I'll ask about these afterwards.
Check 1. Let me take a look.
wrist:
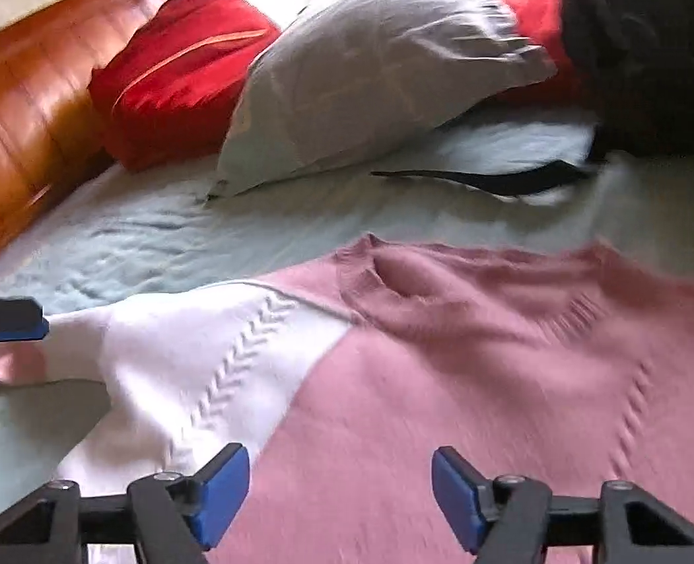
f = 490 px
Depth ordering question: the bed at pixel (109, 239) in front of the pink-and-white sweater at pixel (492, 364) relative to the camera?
Nope.
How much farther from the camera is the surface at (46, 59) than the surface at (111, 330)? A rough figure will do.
78 cm.
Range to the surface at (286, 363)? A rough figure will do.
30 cm.
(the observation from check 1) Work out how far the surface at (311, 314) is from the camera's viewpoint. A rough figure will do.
33 cm.
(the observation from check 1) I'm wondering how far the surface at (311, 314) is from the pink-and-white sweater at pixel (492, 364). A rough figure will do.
13 cm.
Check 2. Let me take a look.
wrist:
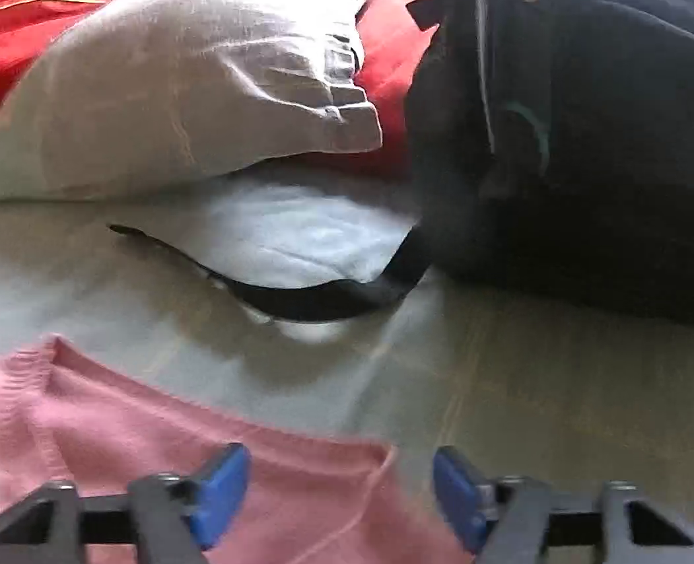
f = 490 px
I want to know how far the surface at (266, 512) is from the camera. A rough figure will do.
18 cm.
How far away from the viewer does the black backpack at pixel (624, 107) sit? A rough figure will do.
20 cm.
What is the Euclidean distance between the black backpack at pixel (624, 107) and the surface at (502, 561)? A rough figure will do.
22 cm.
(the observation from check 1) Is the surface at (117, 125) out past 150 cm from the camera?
Nope.
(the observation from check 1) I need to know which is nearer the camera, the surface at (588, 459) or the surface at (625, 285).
The surface at (588, 459).
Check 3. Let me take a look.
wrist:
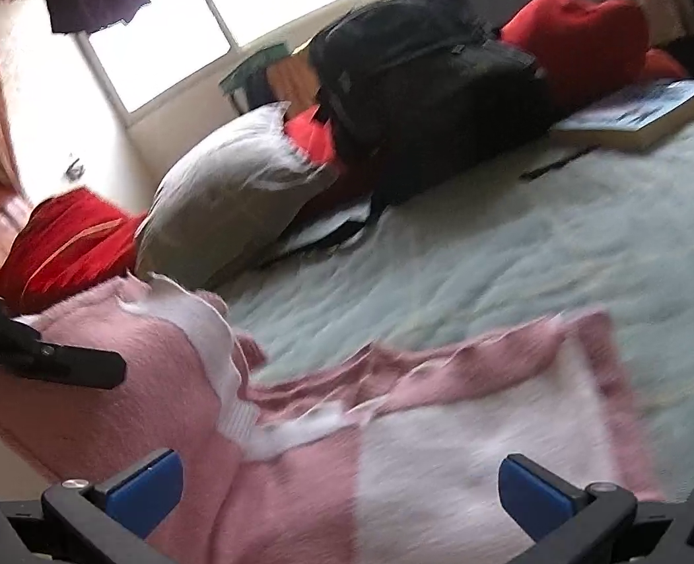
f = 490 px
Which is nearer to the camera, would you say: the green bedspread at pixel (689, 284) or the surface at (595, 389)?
The surface at (595, 389).
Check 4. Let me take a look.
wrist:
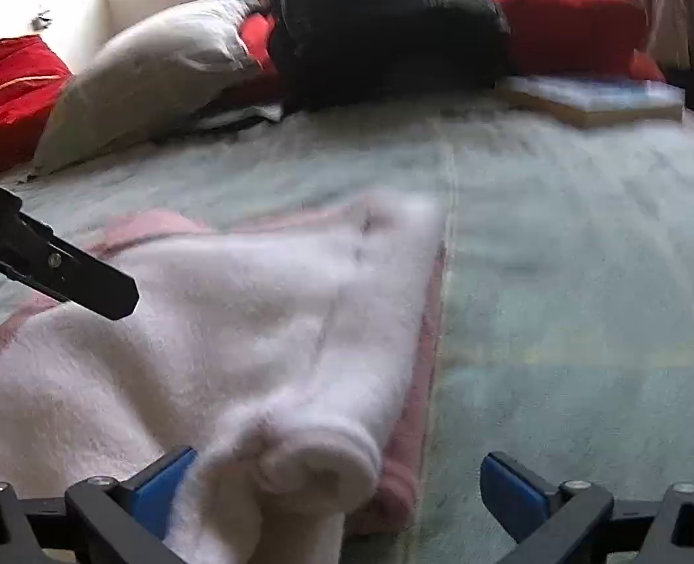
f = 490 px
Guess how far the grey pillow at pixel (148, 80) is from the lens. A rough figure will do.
73 cm.
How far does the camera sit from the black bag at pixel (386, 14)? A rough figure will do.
58 cm.
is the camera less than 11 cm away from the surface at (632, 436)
Nope.
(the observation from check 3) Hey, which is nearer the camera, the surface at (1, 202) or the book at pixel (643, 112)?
The book at pixel (643, 112).
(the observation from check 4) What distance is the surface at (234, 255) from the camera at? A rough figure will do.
23 cm.
